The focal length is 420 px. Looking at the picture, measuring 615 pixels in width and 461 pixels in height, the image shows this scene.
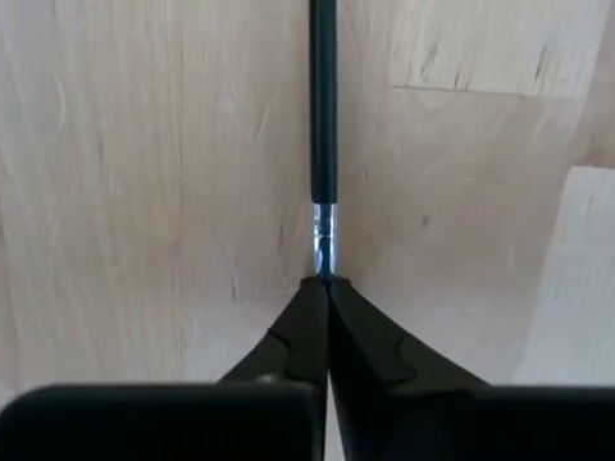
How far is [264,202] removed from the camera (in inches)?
3.96

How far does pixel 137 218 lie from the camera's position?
10.1cm

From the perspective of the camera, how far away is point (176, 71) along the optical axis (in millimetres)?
91

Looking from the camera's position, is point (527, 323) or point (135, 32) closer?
point (135, 32)

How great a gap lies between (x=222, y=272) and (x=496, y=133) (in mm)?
74

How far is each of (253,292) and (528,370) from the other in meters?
0.079

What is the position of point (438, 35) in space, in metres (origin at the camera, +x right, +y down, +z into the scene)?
(0.028, -0.042, 0.091)

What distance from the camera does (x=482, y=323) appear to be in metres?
0.112

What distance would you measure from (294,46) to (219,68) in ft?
0.056

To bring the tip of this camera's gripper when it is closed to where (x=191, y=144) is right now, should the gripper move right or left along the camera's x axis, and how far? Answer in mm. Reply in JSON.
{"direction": "left", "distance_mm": 33}

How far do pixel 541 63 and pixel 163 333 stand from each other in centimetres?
11.3

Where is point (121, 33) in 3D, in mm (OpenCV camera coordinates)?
(-41, -43, 88)

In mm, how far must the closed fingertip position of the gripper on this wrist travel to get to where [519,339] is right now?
53

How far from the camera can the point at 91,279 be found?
0.105 m

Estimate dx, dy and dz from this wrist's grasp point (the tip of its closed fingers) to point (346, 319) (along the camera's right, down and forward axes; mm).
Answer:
(2, 0, -28)

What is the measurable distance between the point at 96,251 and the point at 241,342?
0.146 feet

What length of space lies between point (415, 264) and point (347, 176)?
29 millimetres

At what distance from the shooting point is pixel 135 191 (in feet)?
0.324

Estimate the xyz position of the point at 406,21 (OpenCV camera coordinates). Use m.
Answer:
(0.021, -0.045, 0.090)

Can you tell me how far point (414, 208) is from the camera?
0.102 meters

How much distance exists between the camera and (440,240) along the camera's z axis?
0.105 m

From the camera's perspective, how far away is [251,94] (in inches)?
3.67

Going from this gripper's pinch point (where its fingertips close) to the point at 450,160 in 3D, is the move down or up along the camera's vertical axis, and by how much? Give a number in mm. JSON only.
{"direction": "up", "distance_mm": 34}
